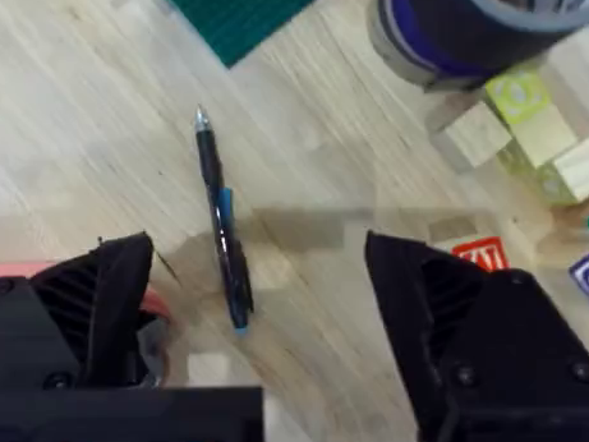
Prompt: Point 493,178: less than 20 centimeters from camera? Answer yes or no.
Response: No.

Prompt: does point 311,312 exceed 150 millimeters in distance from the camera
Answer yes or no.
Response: Yes.

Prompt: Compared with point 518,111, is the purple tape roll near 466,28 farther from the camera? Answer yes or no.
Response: No.

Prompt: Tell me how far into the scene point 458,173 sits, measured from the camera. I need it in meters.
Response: About 0.311 meters.

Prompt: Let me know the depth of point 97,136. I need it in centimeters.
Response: Around 29.7 centimeters.

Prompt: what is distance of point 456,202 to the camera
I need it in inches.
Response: Roughly 12.3 inches from the viewpoint.

